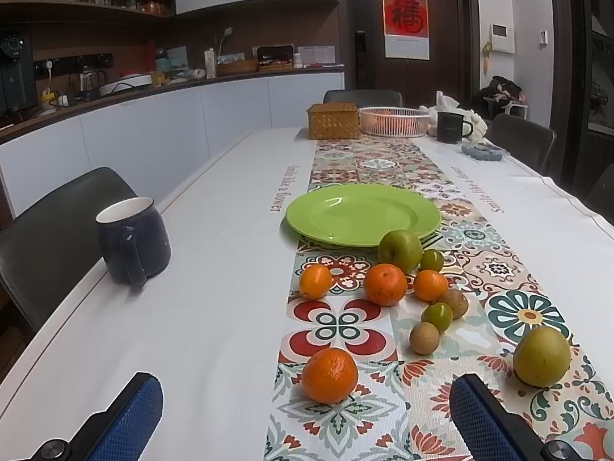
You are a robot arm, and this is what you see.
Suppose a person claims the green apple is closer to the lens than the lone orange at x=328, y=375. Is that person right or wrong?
wrong

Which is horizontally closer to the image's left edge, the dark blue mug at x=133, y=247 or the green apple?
the dark blue mug

